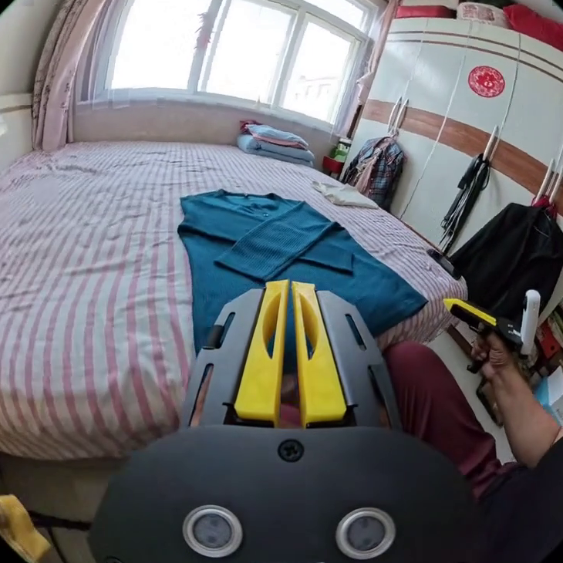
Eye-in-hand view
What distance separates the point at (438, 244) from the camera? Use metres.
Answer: 1.859 m or so.
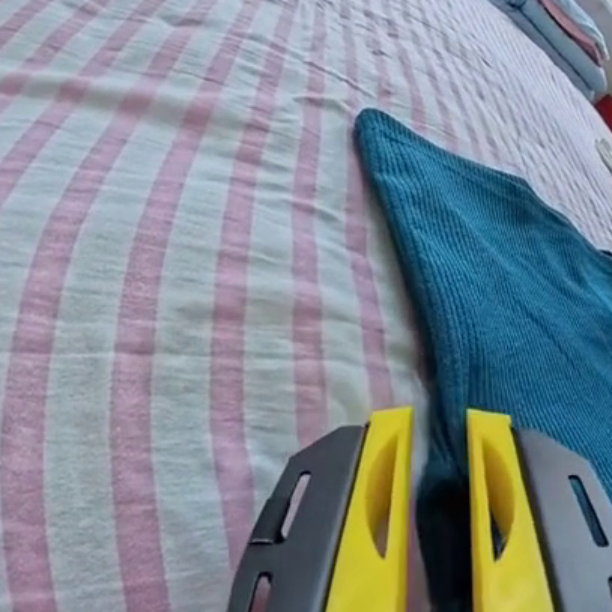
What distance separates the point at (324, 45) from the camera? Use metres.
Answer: 0.488 m or so.
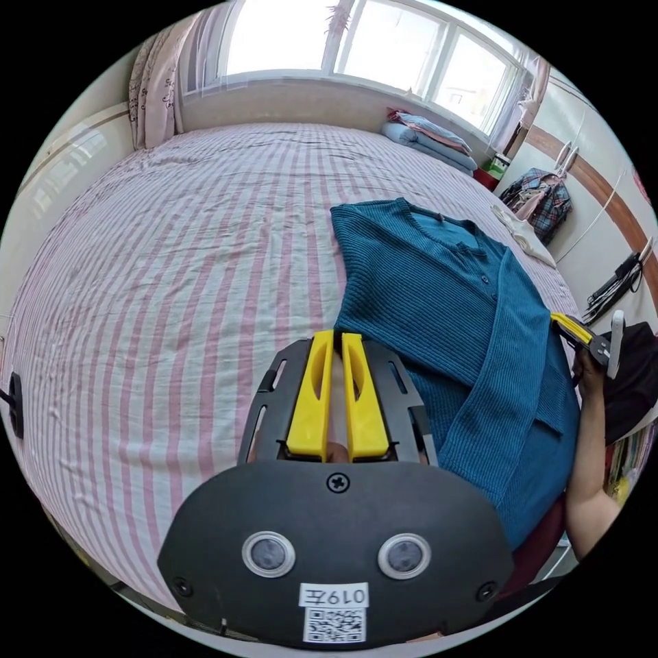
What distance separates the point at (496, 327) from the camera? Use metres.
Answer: 0.279 m or so.
